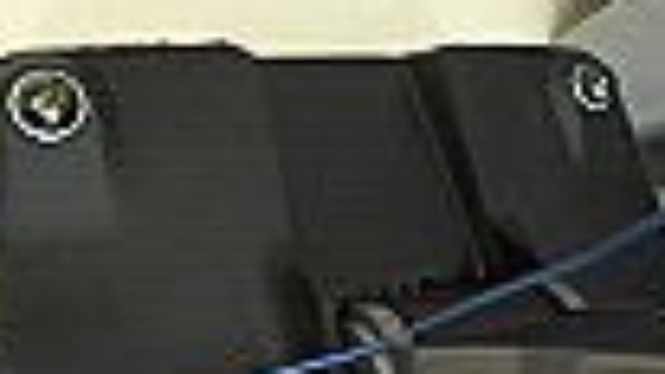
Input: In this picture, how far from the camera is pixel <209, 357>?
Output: 40.7 cm
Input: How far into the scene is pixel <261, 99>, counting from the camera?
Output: 49.3 cm
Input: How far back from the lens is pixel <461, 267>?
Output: 55.1 cm
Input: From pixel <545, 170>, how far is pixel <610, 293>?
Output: 13.3 cm
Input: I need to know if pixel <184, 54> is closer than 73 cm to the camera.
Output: yes
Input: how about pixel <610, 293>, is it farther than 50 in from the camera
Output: no
